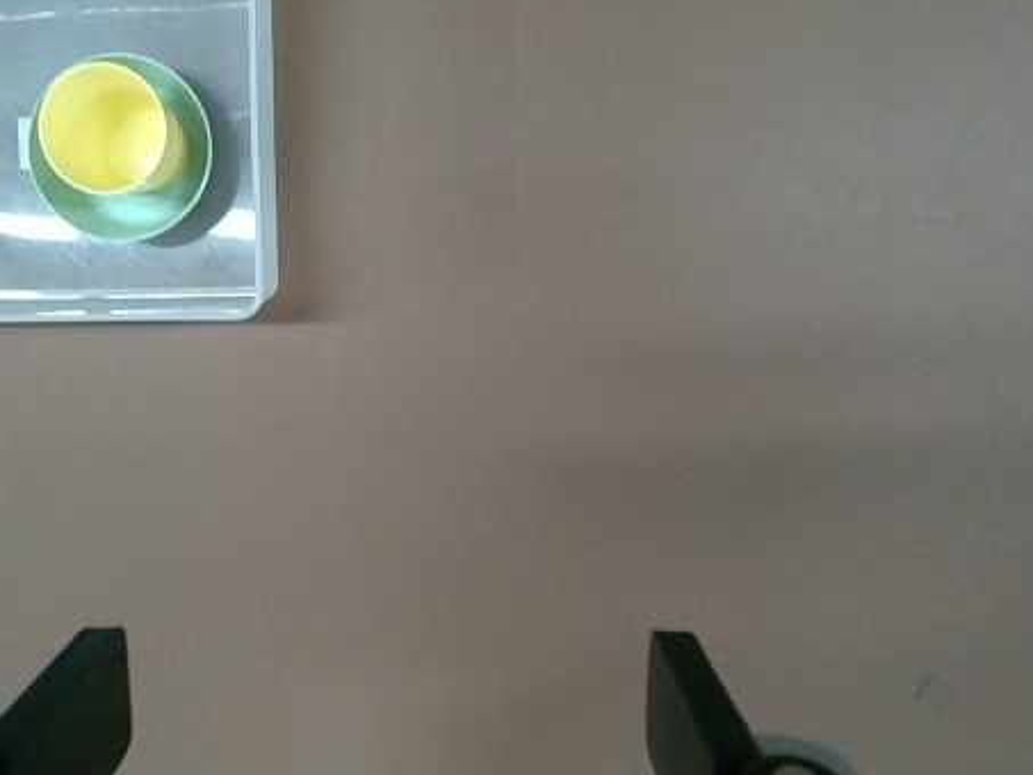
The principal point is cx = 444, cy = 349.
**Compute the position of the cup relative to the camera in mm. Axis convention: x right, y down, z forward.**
(-208, -130, 547)

